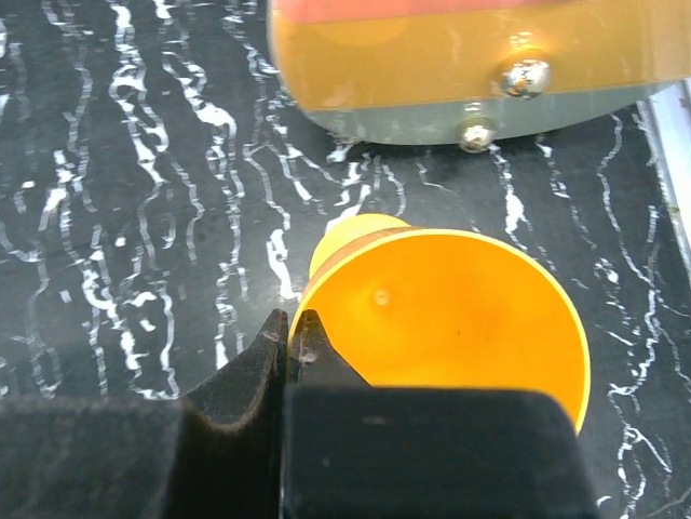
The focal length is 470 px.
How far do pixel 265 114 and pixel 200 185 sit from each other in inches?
2.94

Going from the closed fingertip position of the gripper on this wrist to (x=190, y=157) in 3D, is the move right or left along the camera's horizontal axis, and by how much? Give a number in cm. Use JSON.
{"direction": "left", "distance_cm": 10.4}

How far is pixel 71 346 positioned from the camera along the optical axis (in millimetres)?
342

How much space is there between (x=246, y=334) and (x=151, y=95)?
0.667 feet

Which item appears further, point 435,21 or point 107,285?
point 107,285

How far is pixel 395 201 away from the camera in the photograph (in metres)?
0.35

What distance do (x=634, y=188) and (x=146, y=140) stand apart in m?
0.37

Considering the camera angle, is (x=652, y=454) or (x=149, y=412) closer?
(x=149, y=412)

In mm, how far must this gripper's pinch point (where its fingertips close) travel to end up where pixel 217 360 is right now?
216

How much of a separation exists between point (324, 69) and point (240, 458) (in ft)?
0.66

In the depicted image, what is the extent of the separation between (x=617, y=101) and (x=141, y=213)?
329 mm

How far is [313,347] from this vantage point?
10.5cm

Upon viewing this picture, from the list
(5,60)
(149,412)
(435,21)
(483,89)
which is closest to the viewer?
(149,412)

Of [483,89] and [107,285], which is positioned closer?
[483,89]

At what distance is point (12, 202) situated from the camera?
353 millimetres

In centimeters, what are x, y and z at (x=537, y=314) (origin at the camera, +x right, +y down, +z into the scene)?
(6.2, 1.8, 15.5)

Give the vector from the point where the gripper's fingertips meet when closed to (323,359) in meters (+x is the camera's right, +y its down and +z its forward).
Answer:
(0.012, 0.002, -0.051)

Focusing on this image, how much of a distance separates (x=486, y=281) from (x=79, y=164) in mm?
331

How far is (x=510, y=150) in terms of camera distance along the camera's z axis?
1.175 ft

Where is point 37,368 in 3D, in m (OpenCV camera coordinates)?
(-0.235, 0.083, 0.340)

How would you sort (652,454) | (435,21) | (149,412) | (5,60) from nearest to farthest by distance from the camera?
(149,412), (435,21), (652,454), (5,60)

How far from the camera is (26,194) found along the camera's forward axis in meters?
0.35

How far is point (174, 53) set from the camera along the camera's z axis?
0.37m

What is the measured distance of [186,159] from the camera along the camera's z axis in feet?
1.17

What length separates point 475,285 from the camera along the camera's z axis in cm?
17.5

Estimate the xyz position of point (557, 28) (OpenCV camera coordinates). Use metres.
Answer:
(0.089, -0.097, 0.201)

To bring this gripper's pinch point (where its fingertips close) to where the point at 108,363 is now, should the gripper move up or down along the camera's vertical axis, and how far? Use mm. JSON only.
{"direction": "down", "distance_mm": 59}
